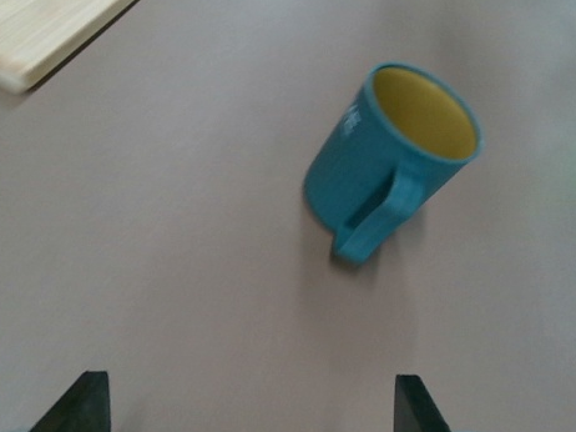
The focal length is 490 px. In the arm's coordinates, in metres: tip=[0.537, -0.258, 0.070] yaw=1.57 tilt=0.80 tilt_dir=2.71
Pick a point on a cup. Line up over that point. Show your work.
Cup: pixel (378, 170)
Where the gripper would land: (197, 428)
Error right in the picture ≈ 0.079 m
Error up in the picture ≈ 0.131 m
Picture right, in the arm's axes = (cos(yaw), sin(yaw)) = (cos(1.57), sin(1.57)) = (0.001, 1.000)
Picture up, in the arm's axes = (-sin(yaw), cos(yaw)) = (-1.000, 0.001)
Move = error right · picture right + error up · picture up = 0.079 · (0.001, 1.000) + 0.131 · (-1.000, 0.001) = (-0.131, 0.079) m
Goal = tip + move = (0.537, -0.258) + (-0.131, 0.079) = (0.406, -0.179) m
Distance to move = √((-0.131)² + 0.079²) = 0.153 m
Already lined up (within 0.02 m)? 0.153 ≥ 0.02, so no
